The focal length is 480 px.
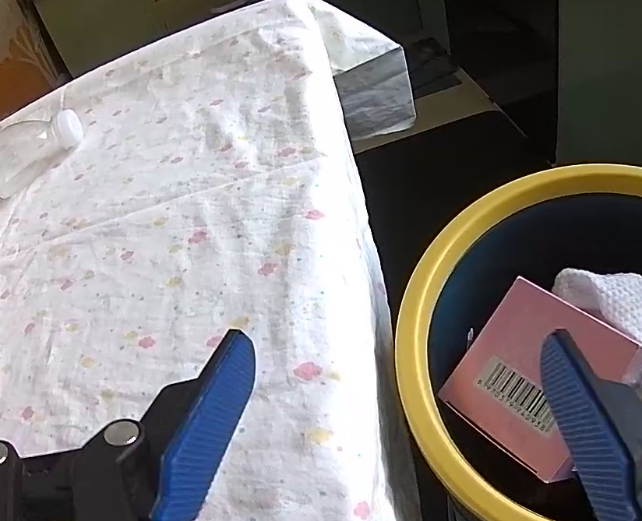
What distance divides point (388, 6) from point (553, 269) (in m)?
1.502

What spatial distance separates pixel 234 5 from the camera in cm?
141.8

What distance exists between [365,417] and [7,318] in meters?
0.250

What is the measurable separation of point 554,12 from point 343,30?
1.797 feet

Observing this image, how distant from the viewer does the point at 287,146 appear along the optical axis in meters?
0.289

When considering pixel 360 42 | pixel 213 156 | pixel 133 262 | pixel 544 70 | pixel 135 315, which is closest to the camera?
pixel 135 315

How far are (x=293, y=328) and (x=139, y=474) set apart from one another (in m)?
0.134

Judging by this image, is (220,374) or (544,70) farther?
(544,70)

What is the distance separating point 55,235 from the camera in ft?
1.024

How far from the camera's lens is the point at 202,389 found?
0.311 feet

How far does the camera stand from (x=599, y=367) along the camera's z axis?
0.190 m

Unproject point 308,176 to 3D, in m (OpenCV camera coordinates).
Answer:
(-0.007, -0.047, 0.265)

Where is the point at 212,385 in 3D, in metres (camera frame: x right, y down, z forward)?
(-0.023, 0.027, 0.098)

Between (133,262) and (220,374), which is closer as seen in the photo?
(220,374)

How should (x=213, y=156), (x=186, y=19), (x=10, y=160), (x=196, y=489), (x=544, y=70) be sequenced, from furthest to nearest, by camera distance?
1. (x=186, y=19)
2. (x=544, y=70)
3. (x=10, y=160)
4. (x=213, y=156)
5. (x=196, y=489)

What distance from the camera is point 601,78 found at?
2.243 ft

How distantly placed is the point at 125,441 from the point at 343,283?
0.495 ft

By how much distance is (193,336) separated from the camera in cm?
22.0

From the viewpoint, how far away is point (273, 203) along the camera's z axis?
10.24 inches

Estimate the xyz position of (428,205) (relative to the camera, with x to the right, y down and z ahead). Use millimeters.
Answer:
(265, -137, 1165)

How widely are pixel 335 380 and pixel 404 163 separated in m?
1.166

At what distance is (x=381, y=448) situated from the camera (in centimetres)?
18.3

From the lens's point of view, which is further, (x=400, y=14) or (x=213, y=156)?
(x=400, y=14)
